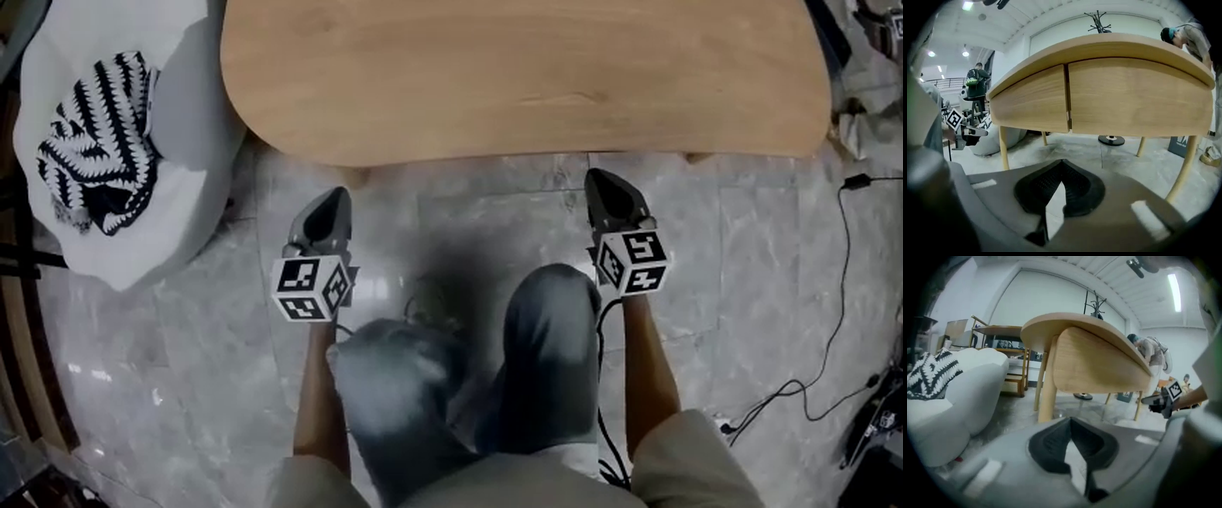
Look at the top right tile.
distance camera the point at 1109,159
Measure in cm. 43.2 cm from the camera.
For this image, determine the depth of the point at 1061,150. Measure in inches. It's roughly 24.1 in from the lens.
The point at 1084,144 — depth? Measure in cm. 66.9 cm.
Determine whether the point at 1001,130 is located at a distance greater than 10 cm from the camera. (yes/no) Yes
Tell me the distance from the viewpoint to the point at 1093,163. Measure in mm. Close to 417 mm.
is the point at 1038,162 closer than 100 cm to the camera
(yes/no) Yes
